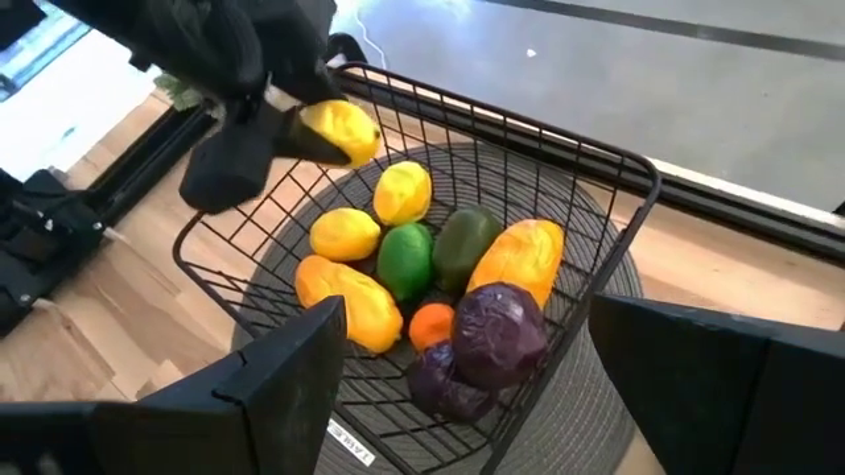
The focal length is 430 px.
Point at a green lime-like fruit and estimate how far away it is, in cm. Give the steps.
Pixel: (403, 264)
Endpoints: (404, 224), (404, 300)
Size in the image = 300 - 224 = 76 px
Actual size ~ 6.4 cm
Distance = focal length * actual size / size in the image = 430 * 6.4 / 76 = 36.2 cm
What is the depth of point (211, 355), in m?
0.41
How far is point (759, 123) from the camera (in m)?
1.34
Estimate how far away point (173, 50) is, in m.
0.25
